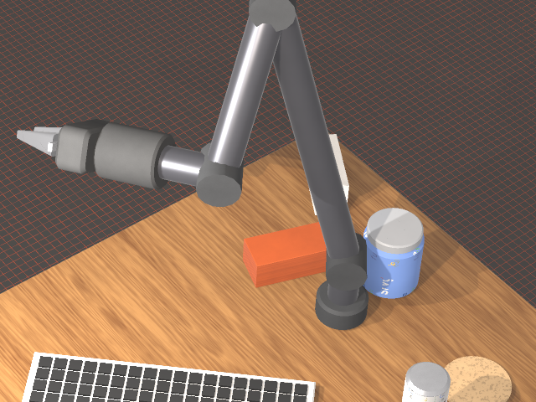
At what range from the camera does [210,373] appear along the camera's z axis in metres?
2.264

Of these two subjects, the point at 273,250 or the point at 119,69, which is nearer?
the point at 273,250

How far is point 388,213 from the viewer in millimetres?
2356

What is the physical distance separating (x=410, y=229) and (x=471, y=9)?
1.671 meters

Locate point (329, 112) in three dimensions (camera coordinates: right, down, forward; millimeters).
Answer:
(125, -180, 3664)

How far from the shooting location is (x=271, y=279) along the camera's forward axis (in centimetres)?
238.7

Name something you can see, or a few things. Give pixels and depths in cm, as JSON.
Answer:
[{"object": "jar", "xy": [393, 252], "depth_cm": 232.2}, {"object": "coaster", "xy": [477, 380], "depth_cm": 228.8}]

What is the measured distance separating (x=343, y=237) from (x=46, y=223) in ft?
4.176

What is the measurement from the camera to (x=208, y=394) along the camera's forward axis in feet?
7.335

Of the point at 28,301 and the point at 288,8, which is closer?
the point at 288,8

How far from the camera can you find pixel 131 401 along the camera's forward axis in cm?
222.2

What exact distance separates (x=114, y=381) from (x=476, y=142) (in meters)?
1.544

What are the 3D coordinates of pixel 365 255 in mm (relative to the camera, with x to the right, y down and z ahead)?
(124, 69, 2289)

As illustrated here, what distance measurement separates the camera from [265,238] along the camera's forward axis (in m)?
2.396

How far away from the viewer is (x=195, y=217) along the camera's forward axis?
2.478 meters

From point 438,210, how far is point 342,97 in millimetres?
366

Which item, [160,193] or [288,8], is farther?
[160,193]

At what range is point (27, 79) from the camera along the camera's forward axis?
3693mm
